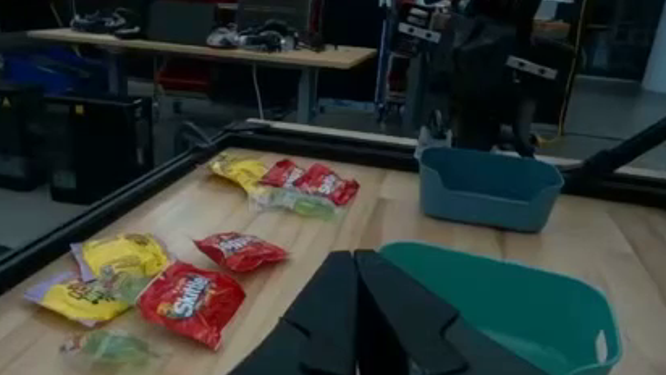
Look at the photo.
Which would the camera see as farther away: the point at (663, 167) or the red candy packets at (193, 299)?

The point at (663, 167)

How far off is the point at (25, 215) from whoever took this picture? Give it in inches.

92.1 in

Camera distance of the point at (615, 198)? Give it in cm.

70.6 cm

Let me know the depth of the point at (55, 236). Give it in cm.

45.1 cm

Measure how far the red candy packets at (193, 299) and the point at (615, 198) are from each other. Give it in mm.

577 mm

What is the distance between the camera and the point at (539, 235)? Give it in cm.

58.5 cm

